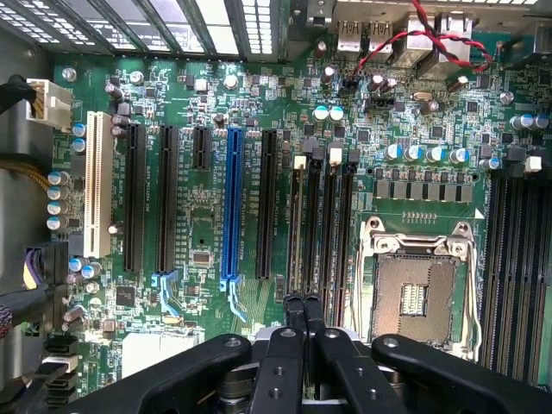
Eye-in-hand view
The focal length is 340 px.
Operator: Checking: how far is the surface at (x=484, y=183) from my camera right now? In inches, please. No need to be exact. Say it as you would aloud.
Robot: eight inches
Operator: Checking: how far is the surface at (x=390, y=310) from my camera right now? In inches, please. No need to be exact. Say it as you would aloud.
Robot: eight inches
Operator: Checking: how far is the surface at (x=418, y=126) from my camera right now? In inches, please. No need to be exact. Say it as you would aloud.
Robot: eight inches
